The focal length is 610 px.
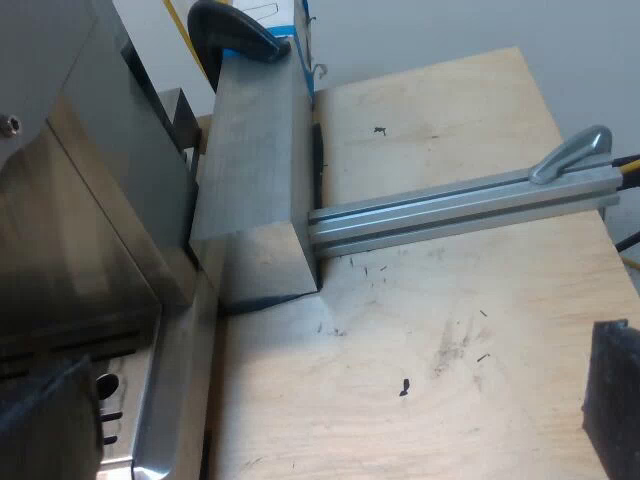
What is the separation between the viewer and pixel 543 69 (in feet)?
3.560

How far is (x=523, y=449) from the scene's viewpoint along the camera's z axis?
35.9 cm

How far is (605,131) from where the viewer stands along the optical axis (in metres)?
0.470

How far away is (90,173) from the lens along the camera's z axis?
0.354 meters

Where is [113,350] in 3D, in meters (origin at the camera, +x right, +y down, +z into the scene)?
(-0.143, 0.066, 0.408)

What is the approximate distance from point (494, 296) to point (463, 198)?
0.083 m

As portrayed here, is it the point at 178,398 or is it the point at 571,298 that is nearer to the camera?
the point at 178,398

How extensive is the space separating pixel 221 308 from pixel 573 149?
297mm

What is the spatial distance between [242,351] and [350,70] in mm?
729

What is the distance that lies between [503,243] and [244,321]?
0.210 m

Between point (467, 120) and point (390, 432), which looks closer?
point (390, 432)

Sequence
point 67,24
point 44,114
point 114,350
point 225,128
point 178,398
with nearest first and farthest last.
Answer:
point 44,114, point 67,24, point 178,398, point 114,350, point 225,128

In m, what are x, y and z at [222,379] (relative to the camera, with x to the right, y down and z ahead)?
(-0.078, 0.093, 0.444)

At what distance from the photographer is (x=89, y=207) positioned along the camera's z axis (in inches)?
14.52

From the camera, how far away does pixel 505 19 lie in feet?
3.358

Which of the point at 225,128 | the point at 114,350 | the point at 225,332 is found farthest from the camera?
the point at 225,128

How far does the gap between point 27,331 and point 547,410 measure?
35.6 centimetres

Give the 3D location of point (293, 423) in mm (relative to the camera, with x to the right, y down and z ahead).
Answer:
(-24, 114, 405)

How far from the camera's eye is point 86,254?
393 millimetres

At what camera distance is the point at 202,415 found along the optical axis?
396 mm

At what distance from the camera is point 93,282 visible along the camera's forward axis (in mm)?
410

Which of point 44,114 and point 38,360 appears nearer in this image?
point 44,114

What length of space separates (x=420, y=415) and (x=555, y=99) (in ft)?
2.961
